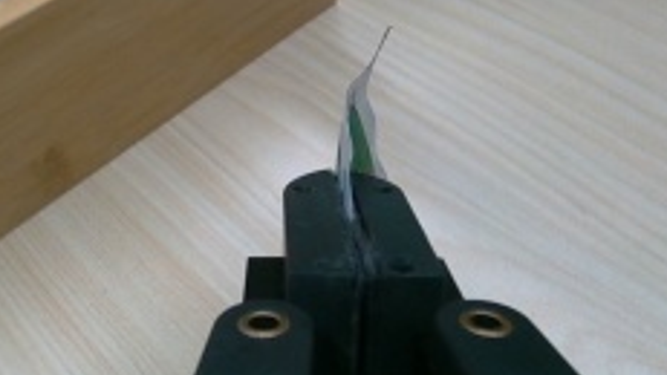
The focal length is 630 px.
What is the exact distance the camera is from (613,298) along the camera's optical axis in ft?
0.67

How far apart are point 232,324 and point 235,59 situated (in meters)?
0.20

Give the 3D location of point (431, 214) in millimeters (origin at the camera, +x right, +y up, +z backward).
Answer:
(34, -9, -222)

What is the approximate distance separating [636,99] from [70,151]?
216 millimetres

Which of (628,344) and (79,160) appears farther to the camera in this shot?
(79,160)

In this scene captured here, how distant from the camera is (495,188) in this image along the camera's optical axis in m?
0.23

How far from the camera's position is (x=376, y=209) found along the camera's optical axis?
3.79 inches

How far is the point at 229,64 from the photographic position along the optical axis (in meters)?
0.25

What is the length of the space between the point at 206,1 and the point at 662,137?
0.18 metres

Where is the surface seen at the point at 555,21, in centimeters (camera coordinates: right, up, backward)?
(9.6, 7.3, -28.2)

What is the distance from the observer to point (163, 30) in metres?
0.21

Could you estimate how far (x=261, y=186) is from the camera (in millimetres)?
227

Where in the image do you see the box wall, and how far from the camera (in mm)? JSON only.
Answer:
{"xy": [30, 64], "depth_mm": 180}

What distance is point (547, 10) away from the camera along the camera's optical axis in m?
0.29

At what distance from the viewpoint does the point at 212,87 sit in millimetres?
253

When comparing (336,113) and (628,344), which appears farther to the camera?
(336,113)

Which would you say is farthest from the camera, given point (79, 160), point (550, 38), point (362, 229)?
point (550, 38)

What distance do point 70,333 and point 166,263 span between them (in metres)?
0.04

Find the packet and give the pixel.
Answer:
(362, 125)
